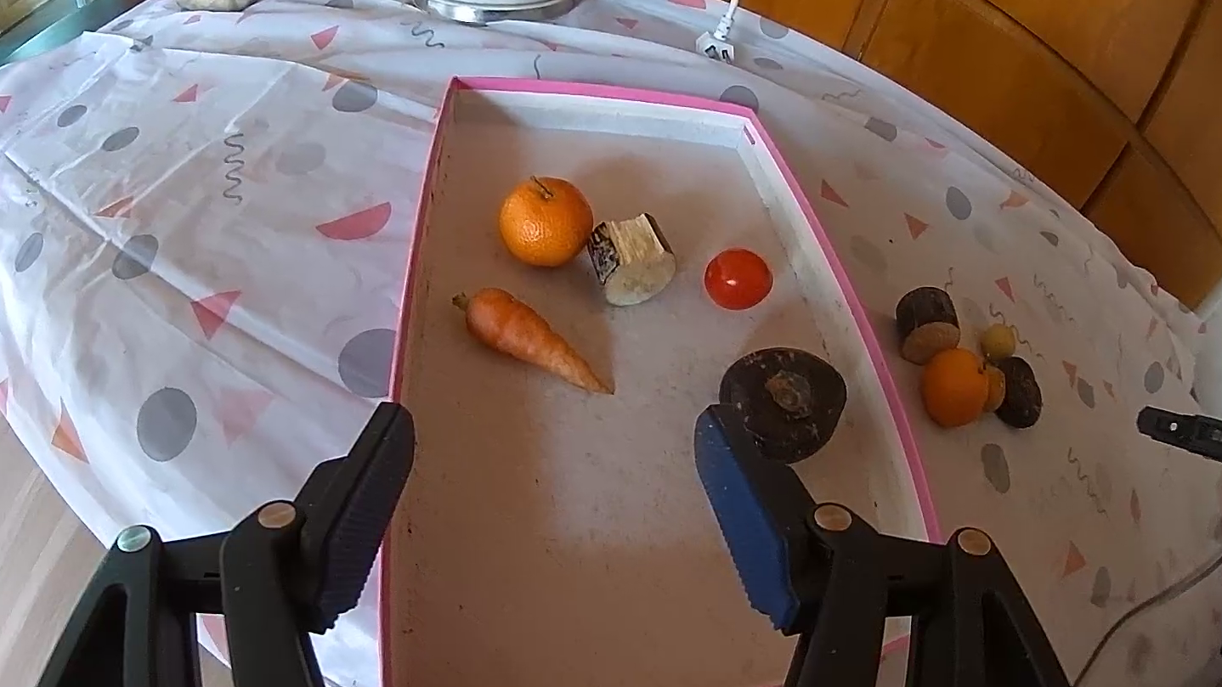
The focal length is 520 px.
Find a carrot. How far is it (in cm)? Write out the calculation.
Position in the image: (502, 323)
Opposite edges: (461, 294), (609, 393)
Apparent size = √((609 - 461)² + (393 - 294)²) = 178 px
Physical size ≈ 6.8 cm
Depth = focal length × physical size / apparent size = 520 × 6.8 / 178 = 19.9 cm
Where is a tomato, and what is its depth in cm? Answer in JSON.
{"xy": [738, 280], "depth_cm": 21.5}
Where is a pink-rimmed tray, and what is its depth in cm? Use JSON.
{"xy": [563, 587], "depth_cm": 14.6}
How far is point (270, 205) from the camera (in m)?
0.242
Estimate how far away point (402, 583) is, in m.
0.137
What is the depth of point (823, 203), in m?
0.305
